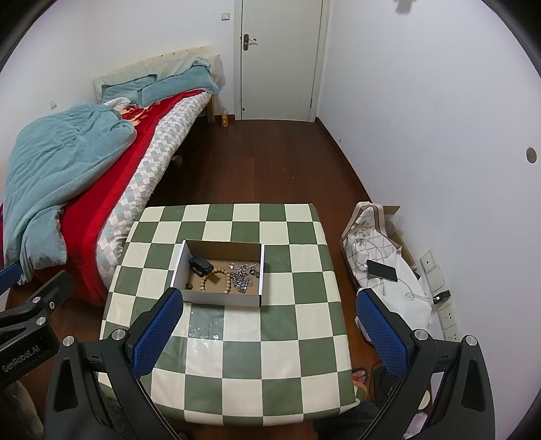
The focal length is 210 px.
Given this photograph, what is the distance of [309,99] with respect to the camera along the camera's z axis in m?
2.000

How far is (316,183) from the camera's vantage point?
1.447m

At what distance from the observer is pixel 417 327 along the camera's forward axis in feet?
1.814

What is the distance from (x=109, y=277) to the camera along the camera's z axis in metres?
0.482

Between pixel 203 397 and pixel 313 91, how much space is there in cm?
255.8

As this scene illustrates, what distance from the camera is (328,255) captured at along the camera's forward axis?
52.2 centimetres

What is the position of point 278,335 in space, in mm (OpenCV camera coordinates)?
(18, 216, 389)

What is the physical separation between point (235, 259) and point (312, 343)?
0.262m

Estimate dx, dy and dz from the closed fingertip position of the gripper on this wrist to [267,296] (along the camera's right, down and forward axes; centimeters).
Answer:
(-0.4, 10.9, 31.7)

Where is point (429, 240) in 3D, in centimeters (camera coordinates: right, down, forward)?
(70.4, 4.6, 71.9)

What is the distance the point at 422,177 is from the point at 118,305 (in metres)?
1.204

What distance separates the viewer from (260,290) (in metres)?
0.378

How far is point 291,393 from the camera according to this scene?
1.014 feet

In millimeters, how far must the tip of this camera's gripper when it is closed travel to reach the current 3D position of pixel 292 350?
318

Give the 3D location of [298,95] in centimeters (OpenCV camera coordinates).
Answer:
(32.3, -150.6, 196.7)

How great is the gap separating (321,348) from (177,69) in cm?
244.5

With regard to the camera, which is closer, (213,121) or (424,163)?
(424,163)

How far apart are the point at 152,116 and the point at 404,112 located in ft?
4.914

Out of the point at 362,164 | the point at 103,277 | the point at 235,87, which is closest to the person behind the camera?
the point at 103,277

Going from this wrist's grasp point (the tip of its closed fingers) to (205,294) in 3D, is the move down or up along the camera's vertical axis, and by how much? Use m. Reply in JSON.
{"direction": "down", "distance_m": 0.089}

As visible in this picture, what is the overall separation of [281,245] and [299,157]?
1317mm

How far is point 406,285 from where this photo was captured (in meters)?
0.703

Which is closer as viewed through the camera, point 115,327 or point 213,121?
point 115,327

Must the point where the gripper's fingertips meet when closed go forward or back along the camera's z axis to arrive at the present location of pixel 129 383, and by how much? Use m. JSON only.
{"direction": "back", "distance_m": 0.088}

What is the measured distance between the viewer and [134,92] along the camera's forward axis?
1.452 metres

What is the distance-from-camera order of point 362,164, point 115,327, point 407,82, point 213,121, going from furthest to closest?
point 213,121 → point 362,164 → point 407,82 → point 115,327

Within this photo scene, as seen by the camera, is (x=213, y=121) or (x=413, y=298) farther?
(x=213, y=121)
